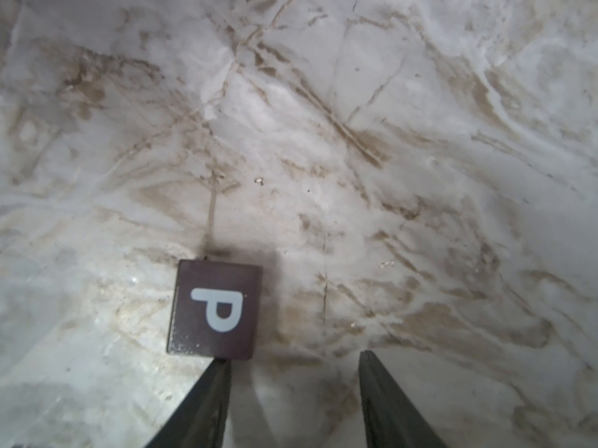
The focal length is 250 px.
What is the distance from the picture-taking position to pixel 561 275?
0.114 meters

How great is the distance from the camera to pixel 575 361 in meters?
0.109

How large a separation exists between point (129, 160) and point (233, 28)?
7.5 centimetres

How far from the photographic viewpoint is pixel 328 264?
108 mm

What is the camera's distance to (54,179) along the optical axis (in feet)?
0.343

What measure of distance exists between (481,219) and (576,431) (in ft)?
0.288

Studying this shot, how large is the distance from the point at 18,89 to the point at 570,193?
0.834 feet

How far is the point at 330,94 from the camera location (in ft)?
0.388

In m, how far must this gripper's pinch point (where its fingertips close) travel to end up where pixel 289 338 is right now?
0.010

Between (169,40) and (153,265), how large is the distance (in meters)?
0.097

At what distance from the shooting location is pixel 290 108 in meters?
0.116

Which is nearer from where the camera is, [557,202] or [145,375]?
[145,375]

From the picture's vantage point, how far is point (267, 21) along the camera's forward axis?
0.121 metres

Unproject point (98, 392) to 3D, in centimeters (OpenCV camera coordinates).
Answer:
(-7.6, 6.0, 9.5)

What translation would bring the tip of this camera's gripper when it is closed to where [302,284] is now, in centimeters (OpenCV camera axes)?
(0.2, -2.6, 1.0)

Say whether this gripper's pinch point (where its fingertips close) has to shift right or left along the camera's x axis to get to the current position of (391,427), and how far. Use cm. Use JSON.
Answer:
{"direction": "right", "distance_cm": 2.5}

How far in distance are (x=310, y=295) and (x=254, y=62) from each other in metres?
0.103

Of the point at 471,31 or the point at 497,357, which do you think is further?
the point at 471,31

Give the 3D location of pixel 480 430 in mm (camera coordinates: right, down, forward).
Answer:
(73, 78, 103)

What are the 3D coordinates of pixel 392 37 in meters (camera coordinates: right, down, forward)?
(0.046, -0.086, 0.125)

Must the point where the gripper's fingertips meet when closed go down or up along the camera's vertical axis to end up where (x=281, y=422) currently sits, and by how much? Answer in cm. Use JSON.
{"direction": "down", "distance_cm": 2.2}

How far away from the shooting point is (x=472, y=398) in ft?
0.342

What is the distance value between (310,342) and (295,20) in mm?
139

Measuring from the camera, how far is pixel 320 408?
0.328ft
